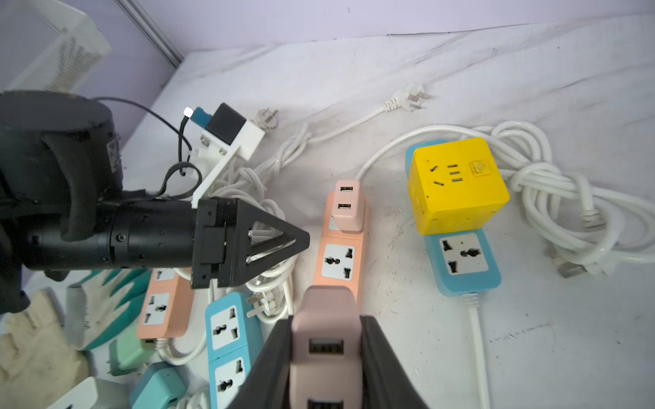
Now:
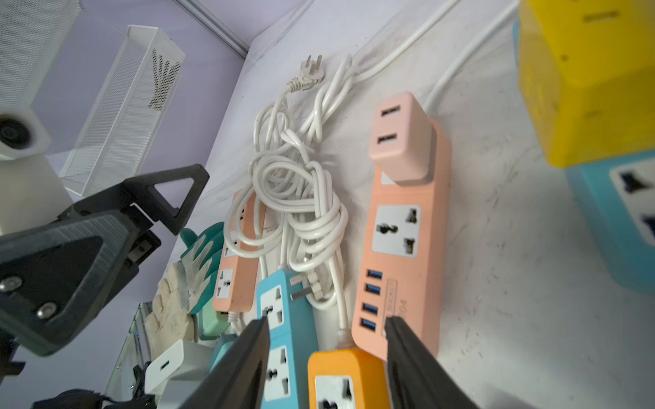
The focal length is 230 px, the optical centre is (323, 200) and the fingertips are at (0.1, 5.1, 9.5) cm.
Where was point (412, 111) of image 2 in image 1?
[359, 192]
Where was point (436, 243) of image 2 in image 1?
[362, 271]
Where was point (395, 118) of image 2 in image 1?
[349, 194]
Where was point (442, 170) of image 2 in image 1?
[366, 224]
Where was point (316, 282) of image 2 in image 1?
[272, 300]
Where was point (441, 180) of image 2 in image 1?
[366, 231]
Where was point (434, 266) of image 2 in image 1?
[360, 285]
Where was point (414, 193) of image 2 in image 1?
[351, 238]
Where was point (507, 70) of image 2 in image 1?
[401, 169]
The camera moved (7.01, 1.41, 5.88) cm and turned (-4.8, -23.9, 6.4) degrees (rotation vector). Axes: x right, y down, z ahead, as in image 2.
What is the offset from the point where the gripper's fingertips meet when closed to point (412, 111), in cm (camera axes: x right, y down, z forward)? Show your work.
Match in image 1: (359, 192)
Lens distortion: small
With the camera's turn undone = (359, 192) rotated by (4.8, 23.9, -6.4) degrees = (469, 158)
Shift in x = 469 − 412 = 57 px
Pixels from centre = 469 − 323 = 146 px
Depth = (focal length × move right − pixels from centre × move ahead) ÷ shift = (230 × 7.01 − 146 × 5.88) ÷ 57 = (1612.3 − 858.48) ÷ 57 = 753.82 ÷ 57 = 13.2 cm
Right of the camera ≈ 5.1 cm
Down from the camera ≈ -4.8 cm
Offset = (right, down, depth) − fingertips = (5.1, -4.8, 13.2) − (0.1, 5.1, 9.5) = (5.0, -9.9, 3.7) cm
Between the fingers? no
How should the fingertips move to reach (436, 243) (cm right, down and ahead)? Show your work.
Match in image 1: (362, 271)
Lens distortion: small
With the camera's turn undone = (362, 271) rotated by (4.8, 23.9, -6.4) degrees = (481, 250)
Shift in x = 481 − 436 = 45 px
Pixels from centre = 481 − 323 = 158 px
Depth = (focal length × move right − pixels from centre × move ahead) ÷ shift = (230 × 7.01 − 158 × 5.88) ÷ 45 = (1612.3 − 929.04) ÷ 45 = 683.26 ÷ 45 = 15.2 cm
Right of the camera = (x − centre x) × depth ÷ focal length = (436 − 323) × 15.2 ÷ 230 = 7.5 cm
Down from the camera = (y − centre y) × depth ÷ focal length = (243 − 200) × 15.2 ÷ 230 = 2.8 cm
Offset = (right, down, depth) − fingertips = (7.5, 2.8, 15.2) − (0.1, 5.1, 9.5) = (7.4, -2.3, 5.7) cm
Between the fingers? no
